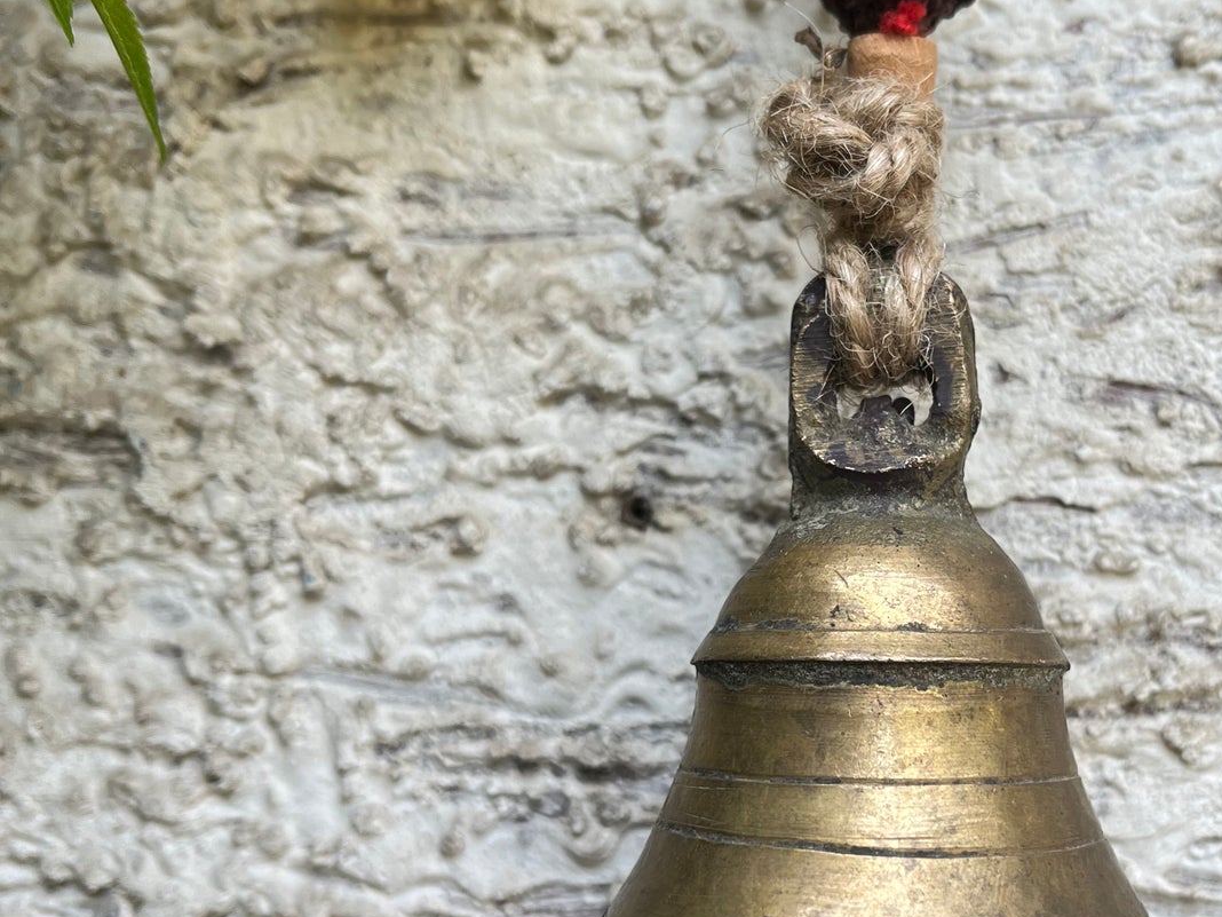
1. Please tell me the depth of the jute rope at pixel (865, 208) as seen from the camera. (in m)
Roughly 0.234 metres.
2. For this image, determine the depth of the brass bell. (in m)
Looks like 0.224 metres.
